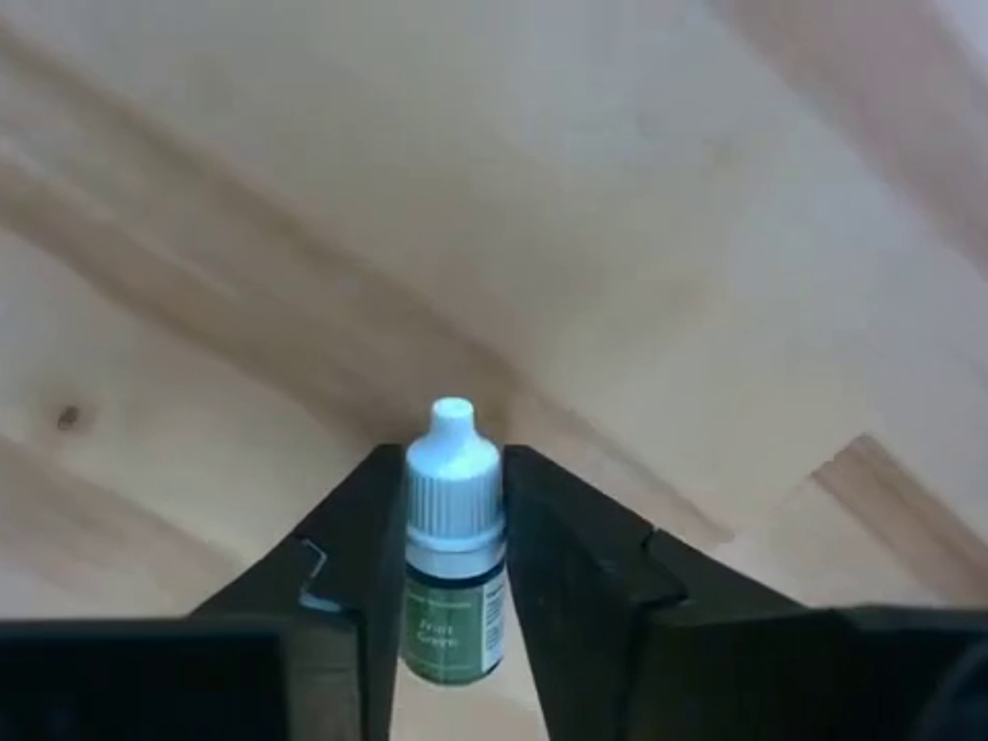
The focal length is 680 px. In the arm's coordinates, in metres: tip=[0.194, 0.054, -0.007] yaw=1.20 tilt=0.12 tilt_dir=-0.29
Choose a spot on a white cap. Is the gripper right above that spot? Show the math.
White cap: pixel (449, 464)
Where the gripper would land: (467, 483)
Offset right in the image ≈ -0.005 m
Offset up in the image ≈ 0.009 m
Image right, in the arm's axes = (cos(yaw), sin(yaw)) = (cos(1.20), sin(1.20)) = (0.362, 0.932)
Image up, in the arm's axes = (-sin(yaw), cos(yaw)) = (-0.932, 0.362)
Move = offset right × image right + offset up × image up = -0.005 × (0.362, 0.932) + 0.009 × (-0.932, 0.362) = (-0.010, -0.001) m
Target = tip + move = (0.194, 0.054) + (-0.010, -0.001) = (0.184, 0.053) m
Distance to move = √((-0.010)² + (-0.001)²) = 0.010 m
Lined up (within 0.02 m)? 0.010 < 0.02, so yes
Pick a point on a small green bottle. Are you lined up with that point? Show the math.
Small green bottle: pixel (449, 597)
Where the gripper would land: (467, 483)
Offset right in the image ≈ -0.005 m
Offset up in the image ≈ -0.010 m
Image right, in the arm's axes = (cos(yaw), sin(yaw)) = (cos(1.20), sin(1.20)) = (0.362, 0.932)
Image up, in the arm's axes = (-sin(yaw), cos(yaw)) = (-0.932, 0.362)
Move = offset right × image right + offset up × image up = -0.005 × (0.362, 0.932) + (-0.010) × (-0.932, 0.362) = (0.008, -0.008) m
Target = tip + move = (0.194, 0.054) + (0.008, -0.008) = (0.202, 0.046) m
Distance to move = √(0.008² + (-0.008)²) = 0.011 m
Lined up (within 0.02 m)? 0.011 < 0.02, so yes
